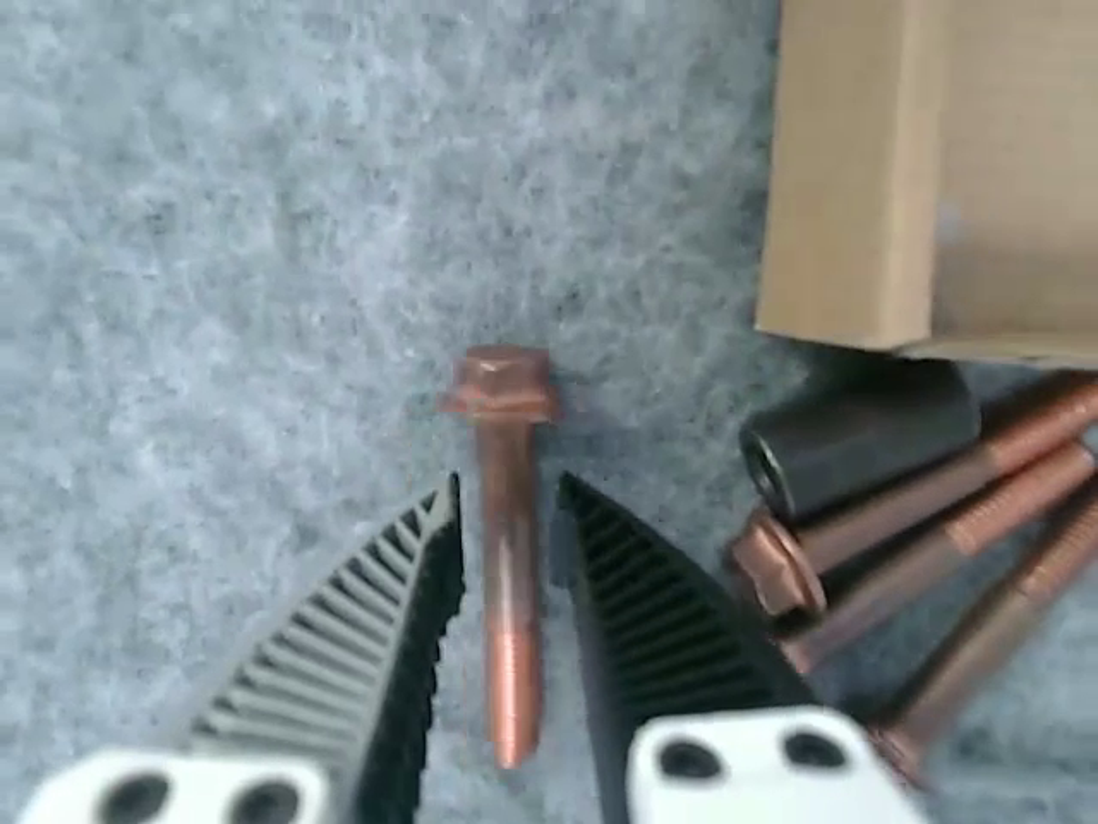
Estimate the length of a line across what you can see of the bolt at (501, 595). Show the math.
Physical size: about 7.5 cm
Edge pixels: (501, 345), (501, 766)
Apparent size = 766 - 345 = 421 px
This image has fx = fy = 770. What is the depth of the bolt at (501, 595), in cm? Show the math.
Depth = focal length * physical size / apparent size = 770 * 7.5 / 421 = 13.7 cm
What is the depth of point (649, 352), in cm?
13.9
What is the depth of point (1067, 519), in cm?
14.6
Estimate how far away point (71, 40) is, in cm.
12.5
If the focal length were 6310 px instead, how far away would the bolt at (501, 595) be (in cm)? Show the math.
Depth = focal length * physical size / apparent size = 6310 * 7.5 / 421 = 112.4 cm
